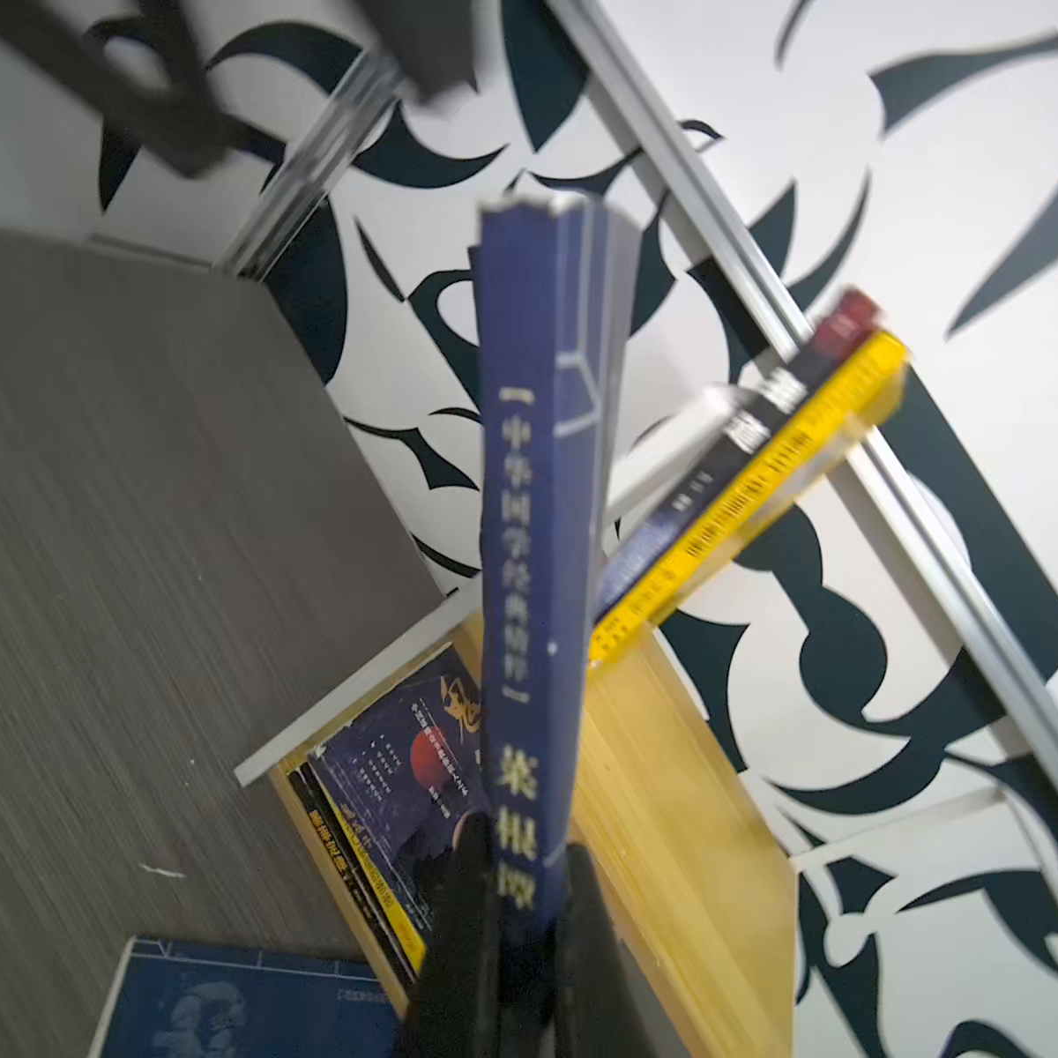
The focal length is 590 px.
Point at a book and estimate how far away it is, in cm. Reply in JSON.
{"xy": [197, 1001], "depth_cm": 29.7}
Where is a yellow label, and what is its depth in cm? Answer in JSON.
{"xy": [850, 398], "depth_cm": 20.0}
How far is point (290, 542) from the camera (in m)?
0.499
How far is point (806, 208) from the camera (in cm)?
46.9
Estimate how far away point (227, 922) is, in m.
0.330
